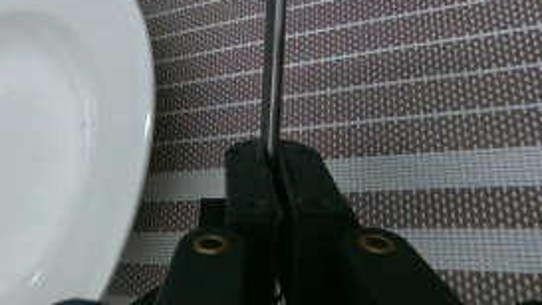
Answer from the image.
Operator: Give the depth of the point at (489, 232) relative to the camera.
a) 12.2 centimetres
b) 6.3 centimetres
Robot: a)
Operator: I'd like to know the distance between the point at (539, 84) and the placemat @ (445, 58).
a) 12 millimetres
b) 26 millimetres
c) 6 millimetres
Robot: b)
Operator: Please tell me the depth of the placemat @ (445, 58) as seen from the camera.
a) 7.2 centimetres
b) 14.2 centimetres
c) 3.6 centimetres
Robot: b)
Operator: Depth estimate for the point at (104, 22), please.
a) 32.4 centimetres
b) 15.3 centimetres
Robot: b)
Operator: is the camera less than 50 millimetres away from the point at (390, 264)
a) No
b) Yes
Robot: a)
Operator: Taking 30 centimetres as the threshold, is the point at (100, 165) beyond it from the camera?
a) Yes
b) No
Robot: b)
